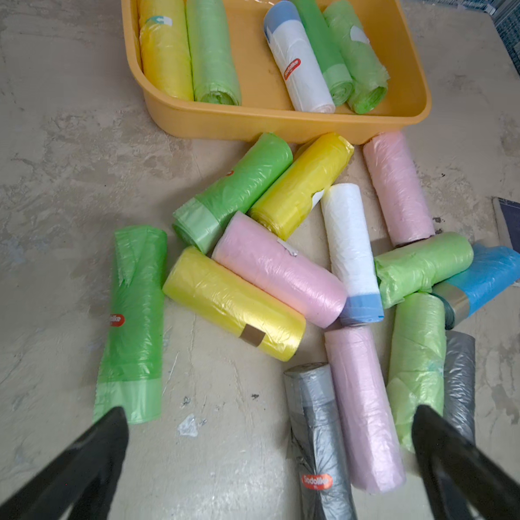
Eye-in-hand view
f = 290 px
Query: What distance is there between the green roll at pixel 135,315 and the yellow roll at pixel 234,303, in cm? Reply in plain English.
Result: A string stretched from the green roll at pixel 135,315 to the yellow roll at pixel 234,303 would measure 7.7 centimeters.
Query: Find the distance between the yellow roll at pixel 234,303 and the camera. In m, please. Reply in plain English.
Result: The estimated depth of the yellow roll at pixel 234,303 from the camera is 0.249 meters.
